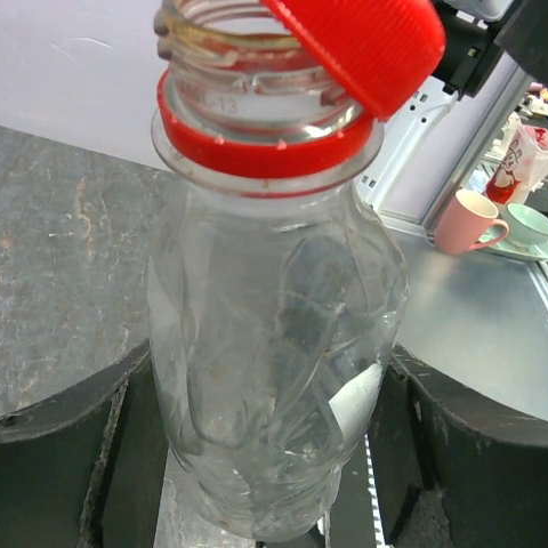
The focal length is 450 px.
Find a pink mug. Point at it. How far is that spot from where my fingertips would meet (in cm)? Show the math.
Where the fingertips would meet: at (269, 331), depth ≈ 14.9 cm
Pink mug: at (469, 214), depth ≈ 78.7 cm
Ahead = object depth − fingertip depth = 78.7 − 14.9 = 63.8 cm
Right of the fingertips ≈ 34.6 cm
Down from the fingertips ≈ -12.7 cm
Straight-line distance = √(ahead² + right² + down²) = √(63.8² + 34.6² + (-12.7)²) = 73.7 cm
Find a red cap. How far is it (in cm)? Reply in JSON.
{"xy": [380, 46], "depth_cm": 5.5}
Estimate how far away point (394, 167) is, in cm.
49.7
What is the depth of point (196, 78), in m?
0.061
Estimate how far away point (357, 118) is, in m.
0.064
